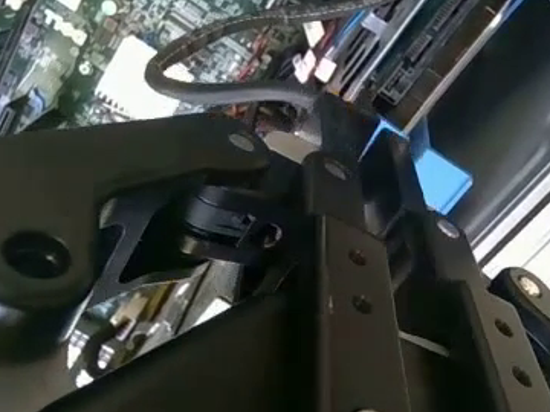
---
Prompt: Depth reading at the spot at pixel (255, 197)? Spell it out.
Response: Eleven centimetres.

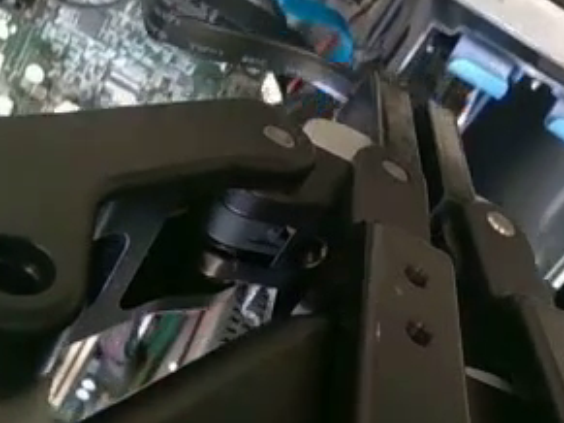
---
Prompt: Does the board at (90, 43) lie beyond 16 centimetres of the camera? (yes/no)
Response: Yes.

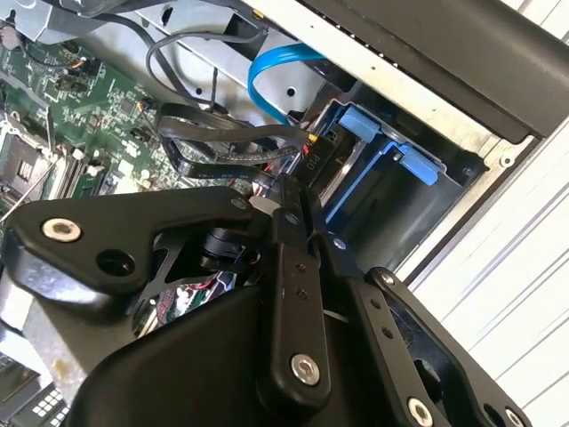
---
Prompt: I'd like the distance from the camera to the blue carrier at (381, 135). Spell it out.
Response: Sixteen centimetres.

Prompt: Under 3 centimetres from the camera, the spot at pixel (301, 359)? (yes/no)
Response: No.

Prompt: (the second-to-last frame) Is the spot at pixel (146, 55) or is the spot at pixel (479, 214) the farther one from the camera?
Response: The spot at pixel (146, 55).

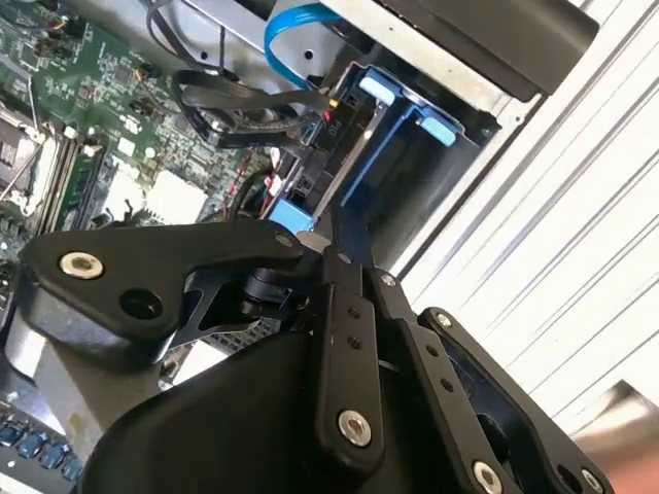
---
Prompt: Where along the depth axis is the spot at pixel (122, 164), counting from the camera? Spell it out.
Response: Thirty-six centimetres.

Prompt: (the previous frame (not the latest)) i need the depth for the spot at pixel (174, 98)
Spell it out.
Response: Thirty-two centimetres.

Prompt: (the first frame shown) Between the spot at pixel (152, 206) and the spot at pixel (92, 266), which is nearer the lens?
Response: The spot at pixel (92, 266).

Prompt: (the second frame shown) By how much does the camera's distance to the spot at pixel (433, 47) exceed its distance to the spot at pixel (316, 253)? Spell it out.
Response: Eight centimetres.

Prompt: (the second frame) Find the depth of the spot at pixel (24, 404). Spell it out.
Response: Eight centimetres.

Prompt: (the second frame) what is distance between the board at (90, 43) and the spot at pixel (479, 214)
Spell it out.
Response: Twenty-seven centimetres.

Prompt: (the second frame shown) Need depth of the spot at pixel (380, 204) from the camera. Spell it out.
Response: Eleven centimetres.

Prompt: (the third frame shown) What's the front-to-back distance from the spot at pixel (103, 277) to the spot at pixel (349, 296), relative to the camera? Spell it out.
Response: Three centimetres.

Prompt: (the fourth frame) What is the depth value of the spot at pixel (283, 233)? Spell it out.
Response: Twelve centimetres.

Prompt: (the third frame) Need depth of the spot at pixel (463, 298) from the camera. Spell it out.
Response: Thirty-three centimetres.

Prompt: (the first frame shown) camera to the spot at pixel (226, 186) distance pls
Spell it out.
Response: Eleven centimetres.

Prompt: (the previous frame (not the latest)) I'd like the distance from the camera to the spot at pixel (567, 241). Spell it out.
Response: Twenty-nine centimetres.

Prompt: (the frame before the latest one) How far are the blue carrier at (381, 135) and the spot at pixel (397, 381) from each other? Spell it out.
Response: Twelve centimetres.

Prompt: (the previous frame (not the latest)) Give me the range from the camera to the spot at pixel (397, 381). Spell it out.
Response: Seven centimetres.

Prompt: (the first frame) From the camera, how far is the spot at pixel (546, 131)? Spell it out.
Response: Twenty-one centimetres.

